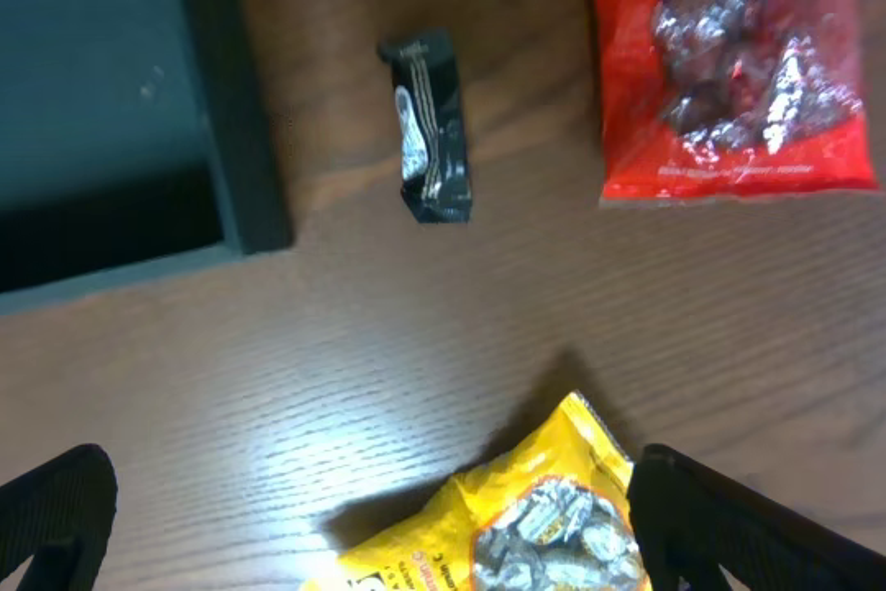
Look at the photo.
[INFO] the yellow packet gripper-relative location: Right: 68 millimetres / down: 124 millimetres / forward: 102 millimetres.
